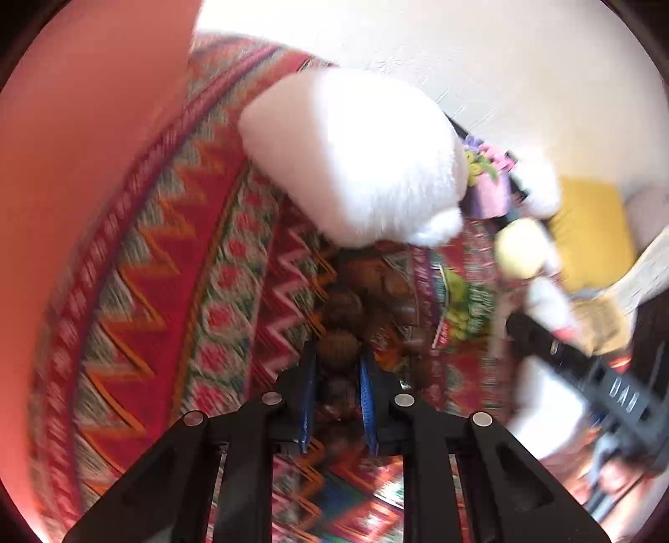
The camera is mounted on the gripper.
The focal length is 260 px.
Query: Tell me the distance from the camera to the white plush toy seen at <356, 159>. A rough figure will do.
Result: roughly 127 mm
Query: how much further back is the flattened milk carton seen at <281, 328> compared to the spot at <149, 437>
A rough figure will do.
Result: not in frame
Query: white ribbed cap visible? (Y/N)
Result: N
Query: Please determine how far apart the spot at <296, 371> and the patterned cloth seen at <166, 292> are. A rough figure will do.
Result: roughly 80 mm
